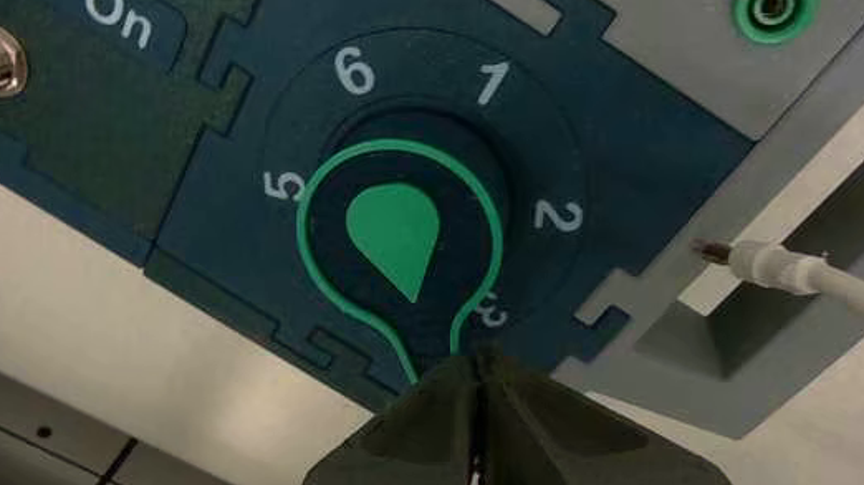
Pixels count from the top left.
open gripper how much for the knob seen at [398, 235]? Report lengths in cm. Digits only.
4.5
Depth to the loose white plug seen at [768, 264], please. Report lengths in cm. Digits only.
12.2
Can you tell how far the knob seen at [398, 235] is from the camera? Report lengths in cm. Digits only.
13.8
